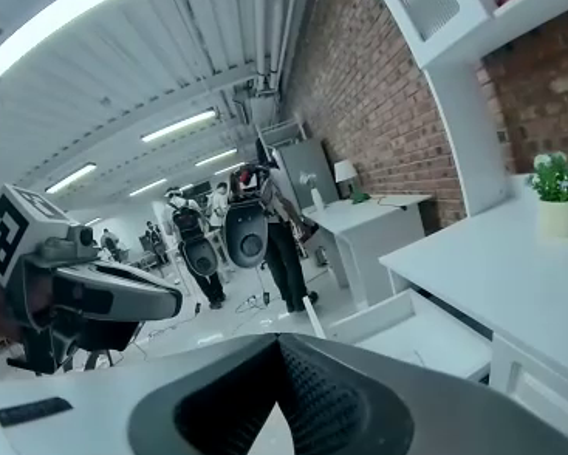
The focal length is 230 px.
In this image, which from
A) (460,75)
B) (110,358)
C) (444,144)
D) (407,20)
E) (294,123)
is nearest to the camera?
(407,20)

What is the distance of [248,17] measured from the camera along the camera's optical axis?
1954 mm

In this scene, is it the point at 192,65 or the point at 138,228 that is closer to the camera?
the point at 192,65

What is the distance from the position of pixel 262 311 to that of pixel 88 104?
128.36 inches

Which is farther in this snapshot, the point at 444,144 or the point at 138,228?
the point at 138,228

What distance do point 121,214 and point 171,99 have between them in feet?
7.487

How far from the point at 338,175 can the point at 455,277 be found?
5.921 ft

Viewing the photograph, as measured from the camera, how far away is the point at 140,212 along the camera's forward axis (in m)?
3.814

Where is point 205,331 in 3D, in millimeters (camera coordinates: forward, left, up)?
(2188, 796, -1060)

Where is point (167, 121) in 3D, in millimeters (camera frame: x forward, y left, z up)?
(3319, 1855, 1694)

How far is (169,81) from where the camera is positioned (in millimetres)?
2580

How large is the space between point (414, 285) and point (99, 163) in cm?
475.1

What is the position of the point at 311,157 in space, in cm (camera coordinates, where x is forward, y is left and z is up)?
(269.8, -33.1, 83.8)

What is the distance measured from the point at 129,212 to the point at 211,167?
68.30 inches

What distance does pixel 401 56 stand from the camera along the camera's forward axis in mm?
990

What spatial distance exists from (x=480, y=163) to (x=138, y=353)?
303.2 cm

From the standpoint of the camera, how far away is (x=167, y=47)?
77.71 inches

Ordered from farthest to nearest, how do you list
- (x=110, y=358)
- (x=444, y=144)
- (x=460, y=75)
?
(x=110, y=358) > (x=444, y=144) > (x=460, y=75)

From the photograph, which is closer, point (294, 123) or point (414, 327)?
point (414, 327)

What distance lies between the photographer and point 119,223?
3790 mm

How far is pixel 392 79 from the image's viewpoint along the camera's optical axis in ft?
3.775

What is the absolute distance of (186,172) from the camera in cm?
383.1

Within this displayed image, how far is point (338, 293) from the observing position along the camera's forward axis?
2054 mm
